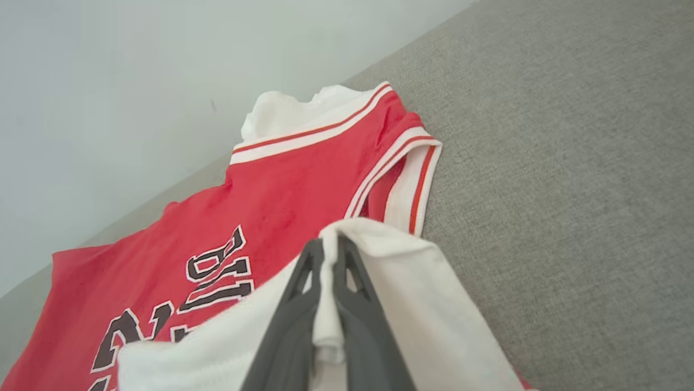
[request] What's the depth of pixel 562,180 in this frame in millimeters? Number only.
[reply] 171
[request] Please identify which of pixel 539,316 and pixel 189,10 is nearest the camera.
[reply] pixel 539,316
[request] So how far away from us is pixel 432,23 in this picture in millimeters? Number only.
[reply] 483
